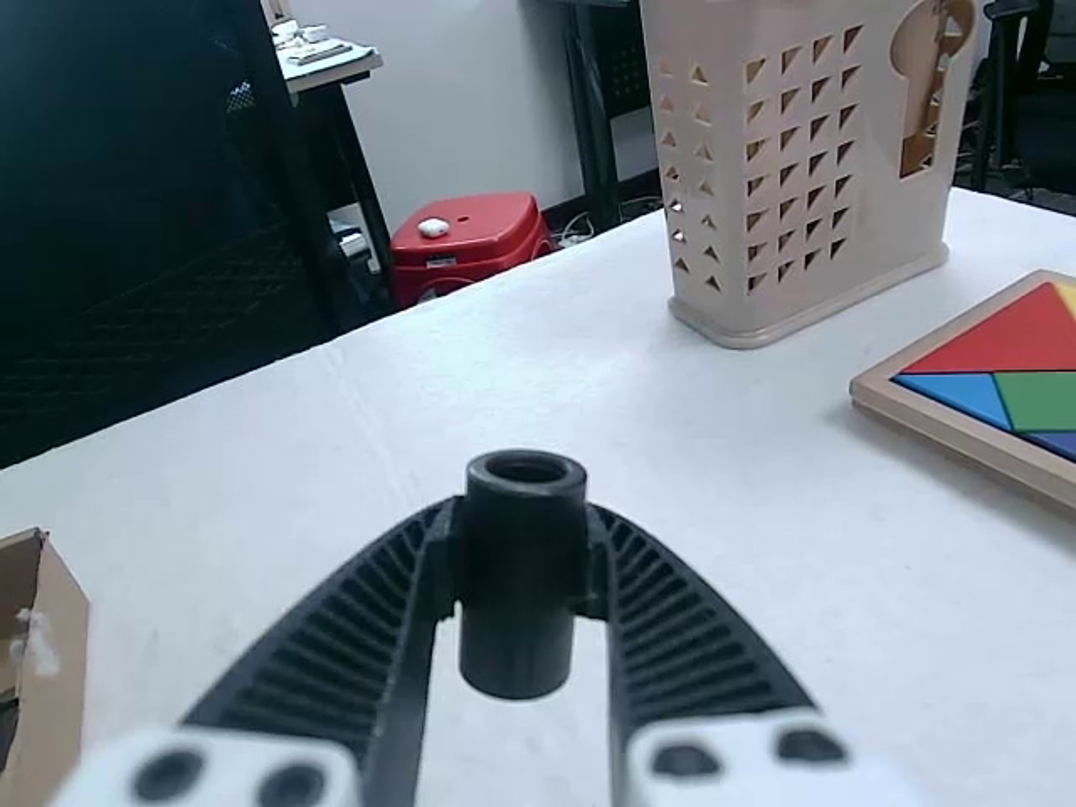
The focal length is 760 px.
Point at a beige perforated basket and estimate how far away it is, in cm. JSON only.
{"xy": [807, 152], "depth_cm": 29.3}
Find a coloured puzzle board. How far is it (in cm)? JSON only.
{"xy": [1009, 360], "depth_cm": 27.1}
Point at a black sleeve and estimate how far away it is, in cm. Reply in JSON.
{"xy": [523, 506], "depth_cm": 12.1}
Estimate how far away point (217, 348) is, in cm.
74.7
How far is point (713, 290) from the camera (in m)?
0.334
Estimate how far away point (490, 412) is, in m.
0.341
